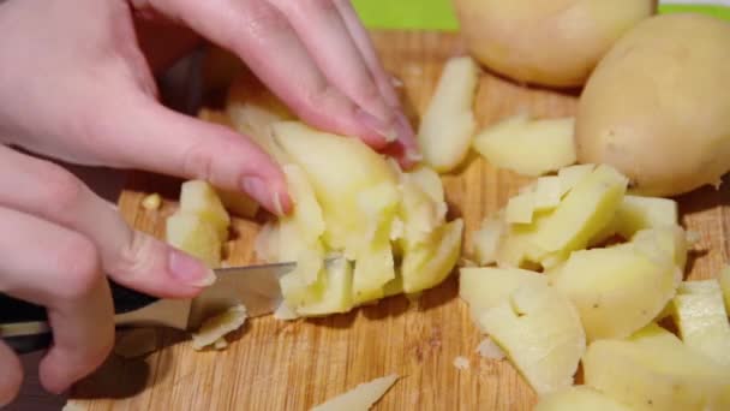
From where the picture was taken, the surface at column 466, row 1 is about 544mm away.
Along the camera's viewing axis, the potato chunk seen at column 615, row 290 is 451mm out.
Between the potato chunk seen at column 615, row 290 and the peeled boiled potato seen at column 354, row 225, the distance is 91mm.
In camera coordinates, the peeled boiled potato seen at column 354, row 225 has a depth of 465mm.
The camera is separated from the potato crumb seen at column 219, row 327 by 470mm.
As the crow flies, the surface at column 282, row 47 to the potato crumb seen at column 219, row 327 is 102mm.
